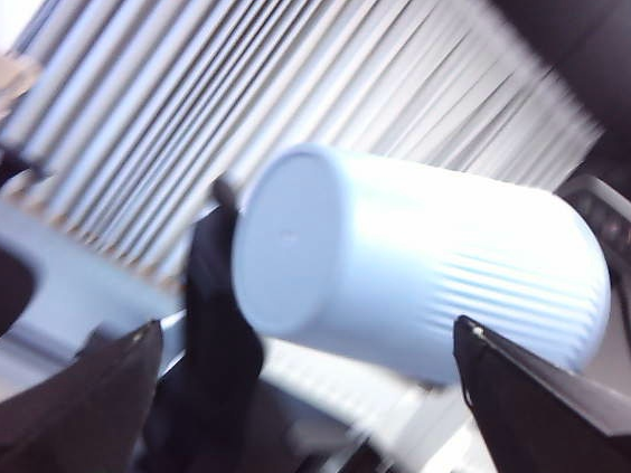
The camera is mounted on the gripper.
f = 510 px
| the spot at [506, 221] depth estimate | 0.18 m. |
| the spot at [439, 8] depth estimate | 2.70 m. |
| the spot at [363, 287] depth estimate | 0.16 m. |
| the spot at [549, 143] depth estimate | 3.09 m. |
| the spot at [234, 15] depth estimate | 2.50 m. |
